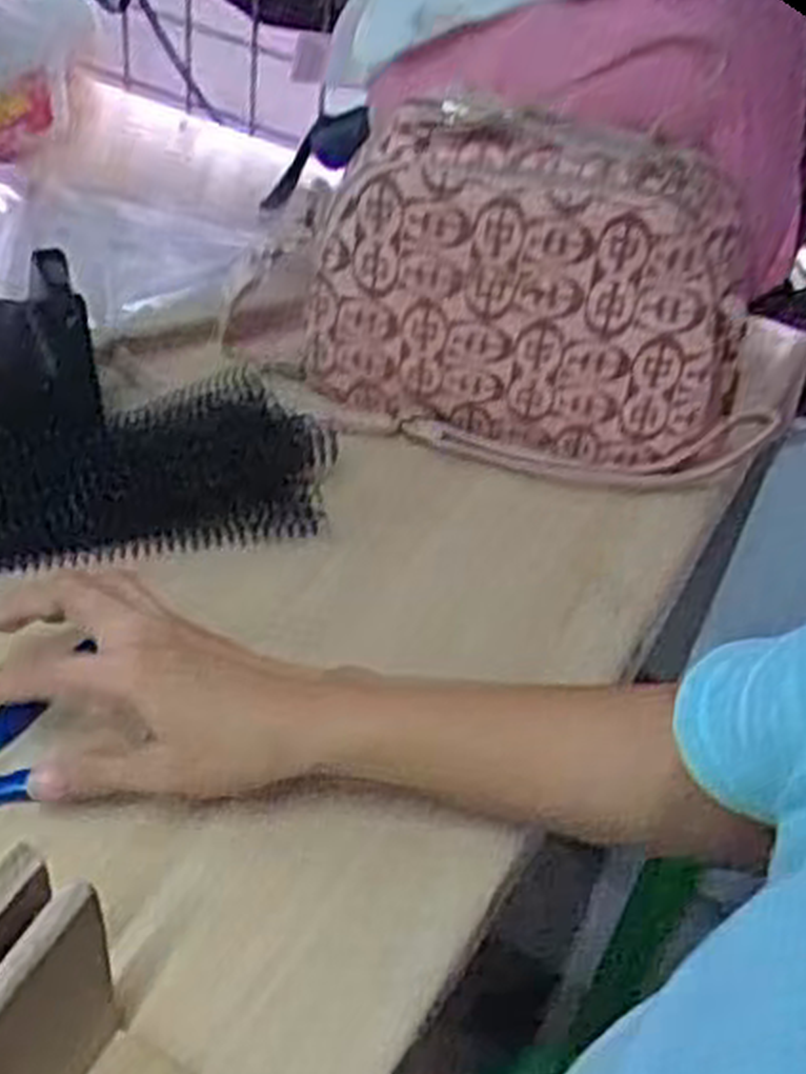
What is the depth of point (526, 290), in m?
0.638
